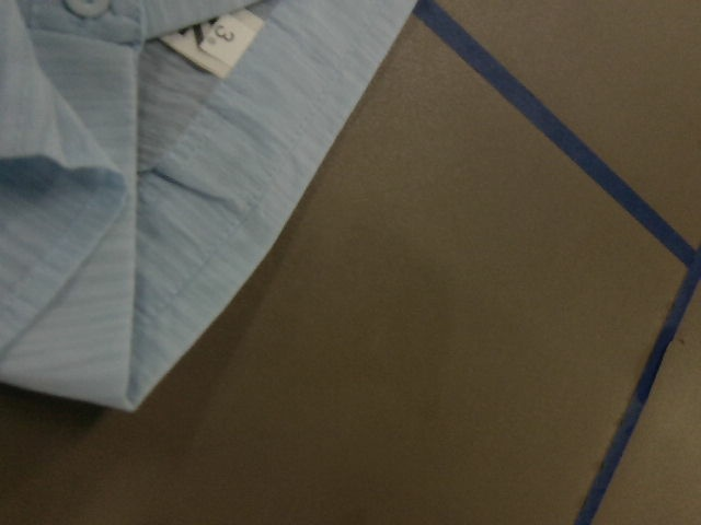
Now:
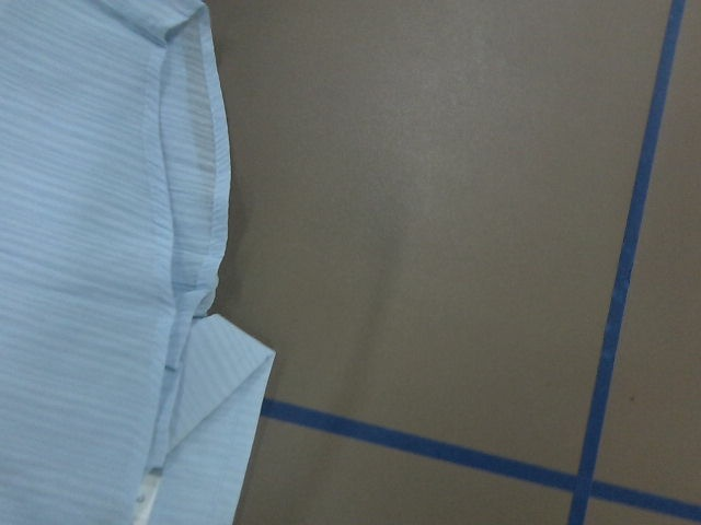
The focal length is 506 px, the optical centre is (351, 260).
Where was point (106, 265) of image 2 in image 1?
out of view
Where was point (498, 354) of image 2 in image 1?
[666, 78]
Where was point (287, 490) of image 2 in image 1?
[418, 115]
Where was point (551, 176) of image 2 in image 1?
out of view
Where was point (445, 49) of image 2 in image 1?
out of view
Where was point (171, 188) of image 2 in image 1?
out of view
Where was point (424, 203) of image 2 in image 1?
out of view
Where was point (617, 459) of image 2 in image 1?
out of view
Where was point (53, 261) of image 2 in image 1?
out of view
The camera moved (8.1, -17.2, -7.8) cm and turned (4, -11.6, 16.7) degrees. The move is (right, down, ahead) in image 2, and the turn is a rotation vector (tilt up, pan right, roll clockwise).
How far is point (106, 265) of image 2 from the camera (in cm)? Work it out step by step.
In image 1: out of view, so can't triangulate
Depth by eye: about 26.1 cm
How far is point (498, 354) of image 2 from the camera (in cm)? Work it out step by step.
In image 1: (666, 78)
Lens distortion: small
With the camera's turn undone = (666, 78) rotated by (-4, 11.6, -16.7) degrees = (742, -15)
Parallax in y = -15 - 354 = -369 px
Pixels from centre = -15 - 260 = -275 px
Depth = (focal length * move down - pixels from centre * move ahead) / parallax = (506 * (-17.2) - (-275) * (-7.8)) / (-369) = (-8703.2 - 2145) / (-369) = -10848.2 / (-369) = 29.4 cm
